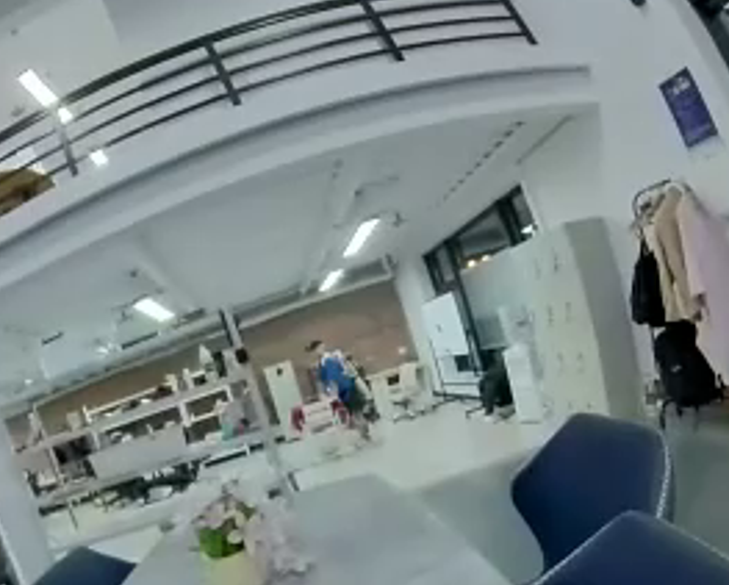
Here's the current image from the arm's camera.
1. Give the depth of the spot at [295, 156] relative to the camera.
2.96m
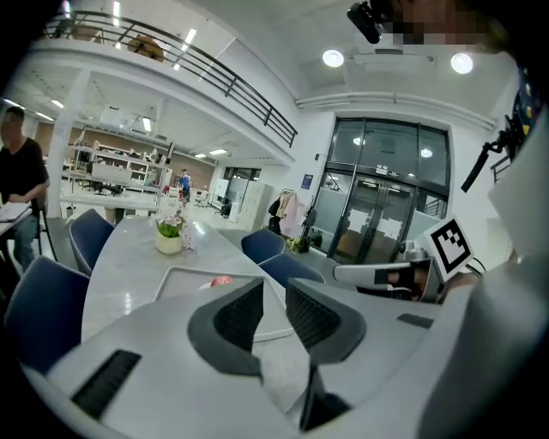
2. Give the depth of the apple at [220, 279] relative to the camera.
0.34m
